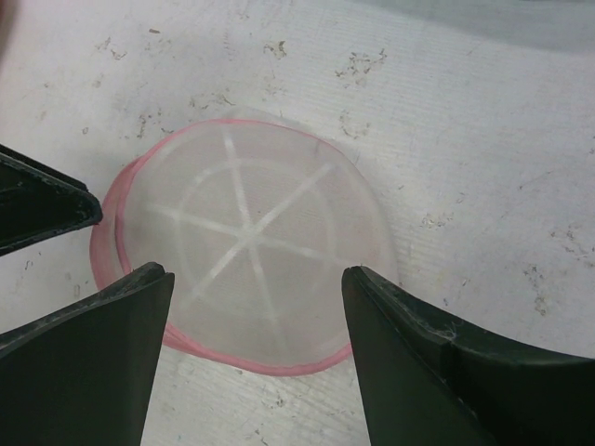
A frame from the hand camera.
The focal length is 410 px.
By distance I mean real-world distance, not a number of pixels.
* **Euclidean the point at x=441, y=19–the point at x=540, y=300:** 20.0 cm.
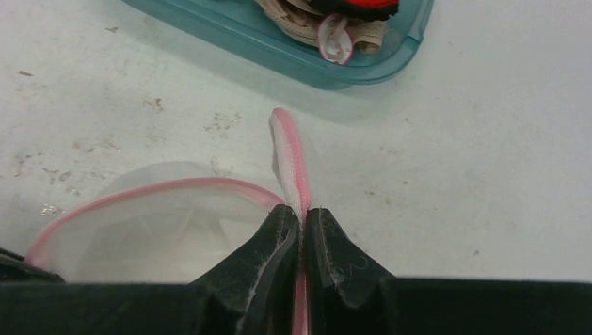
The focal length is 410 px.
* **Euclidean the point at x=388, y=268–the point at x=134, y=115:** 29.5 cm.
